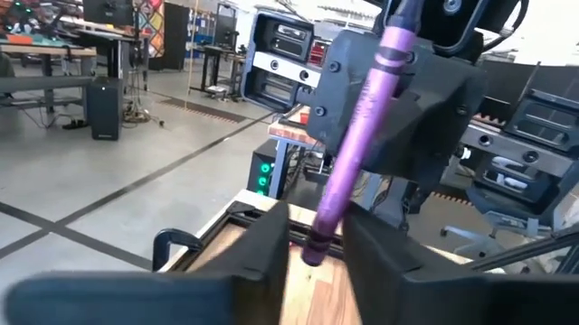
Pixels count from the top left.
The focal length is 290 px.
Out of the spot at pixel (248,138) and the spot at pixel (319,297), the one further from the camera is the spot at pixel (248,138).
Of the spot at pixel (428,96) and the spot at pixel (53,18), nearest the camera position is the spot at pixel (428,96).
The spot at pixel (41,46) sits 265.9 cm from the camera.
